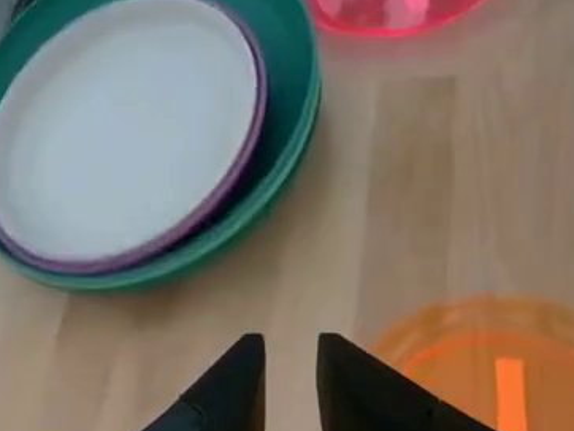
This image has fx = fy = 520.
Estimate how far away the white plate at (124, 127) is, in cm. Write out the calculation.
True span ≈ 18.5 cm
Opposite edges: (1, 229), (243, 35)
Span in the image = √((243 − 1)² + (229 − 35)²) = 310 px
Distance = focal length × true span ÷ span in the image = 520 × 18.5 ÷ 310 = 31.0 cm
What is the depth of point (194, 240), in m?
0.280
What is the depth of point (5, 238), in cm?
30.6
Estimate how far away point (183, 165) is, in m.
0.296
